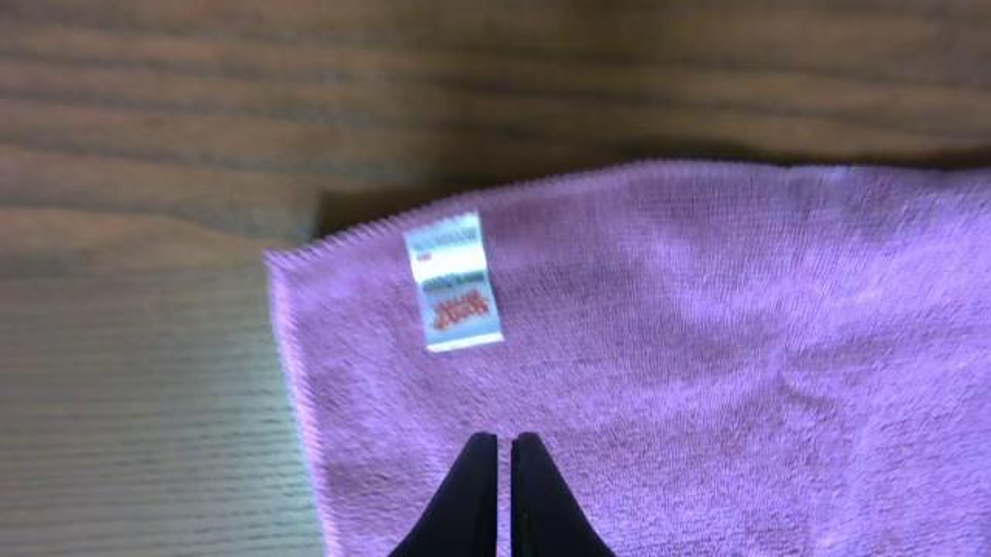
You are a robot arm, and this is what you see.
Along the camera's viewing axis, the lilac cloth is 150 mm out.
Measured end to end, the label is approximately 36 mm.
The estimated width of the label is 20 mm.
